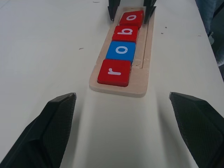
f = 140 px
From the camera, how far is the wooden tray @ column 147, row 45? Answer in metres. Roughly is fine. 0.17 metres.
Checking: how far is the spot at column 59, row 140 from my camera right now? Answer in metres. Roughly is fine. 0.07 metres.
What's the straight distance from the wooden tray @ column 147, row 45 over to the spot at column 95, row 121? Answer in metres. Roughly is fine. 0.11 metres.
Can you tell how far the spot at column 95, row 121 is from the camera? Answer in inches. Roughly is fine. 5 inches.
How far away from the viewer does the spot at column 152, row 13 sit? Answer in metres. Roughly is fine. 0.21 metres.
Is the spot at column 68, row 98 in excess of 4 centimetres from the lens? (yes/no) Yes.
